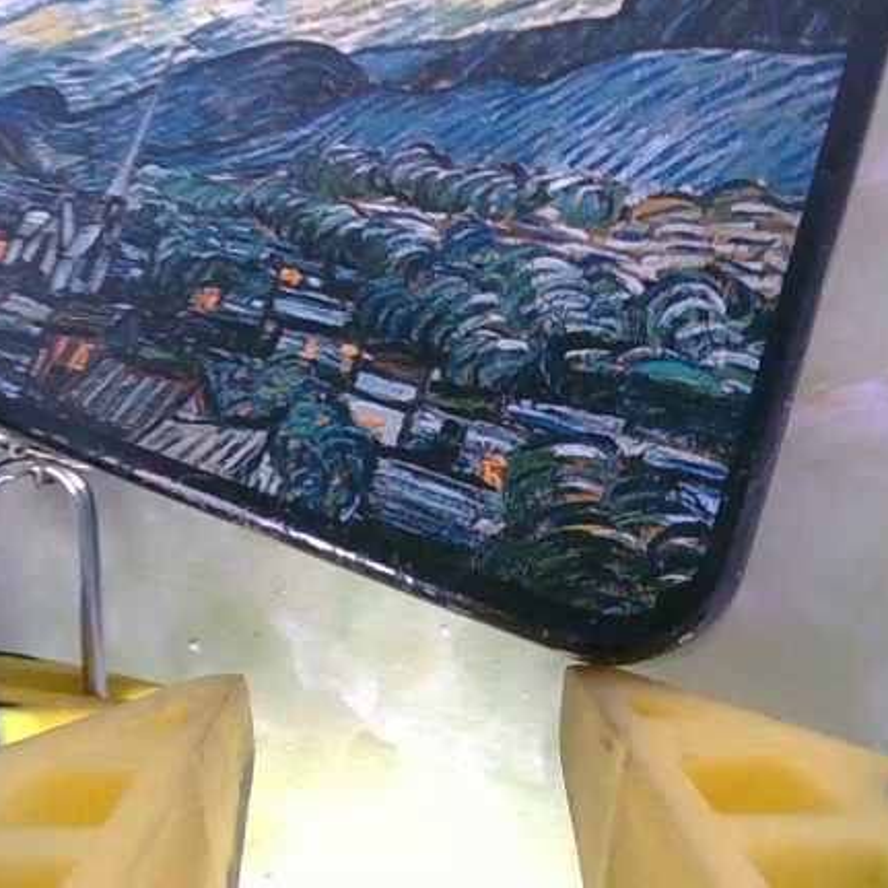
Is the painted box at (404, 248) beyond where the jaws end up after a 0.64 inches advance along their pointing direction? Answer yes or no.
yes
